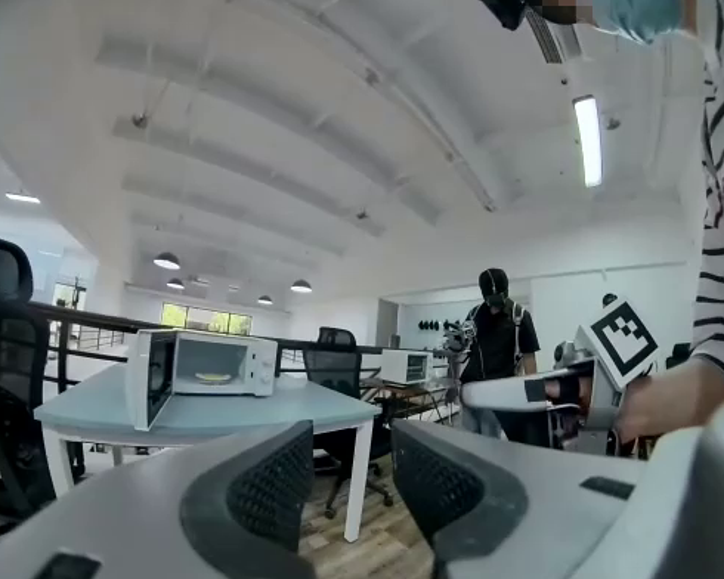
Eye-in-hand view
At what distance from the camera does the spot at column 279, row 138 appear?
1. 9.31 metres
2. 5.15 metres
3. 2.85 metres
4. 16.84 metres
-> 3. 2.85 metres
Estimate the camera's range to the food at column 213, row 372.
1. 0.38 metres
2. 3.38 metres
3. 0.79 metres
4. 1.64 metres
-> 3. 0.79 metres
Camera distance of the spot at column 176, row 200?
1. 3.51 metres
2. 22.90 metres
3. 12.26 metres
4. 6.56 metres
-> 1. 3.51 metres
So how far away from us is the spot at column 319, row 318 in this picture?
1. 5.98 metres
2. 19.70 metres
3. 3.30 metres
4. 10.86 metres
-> 1. 5.98 metres
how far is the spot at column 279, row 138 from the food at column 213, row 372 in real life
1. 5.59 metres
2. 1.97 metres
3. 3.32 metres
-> 3. 3.32 metres
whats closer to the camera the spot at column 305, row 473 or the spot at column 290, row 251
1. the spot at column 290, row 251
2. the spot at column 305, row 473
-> 2. the spot at column 305, row 473
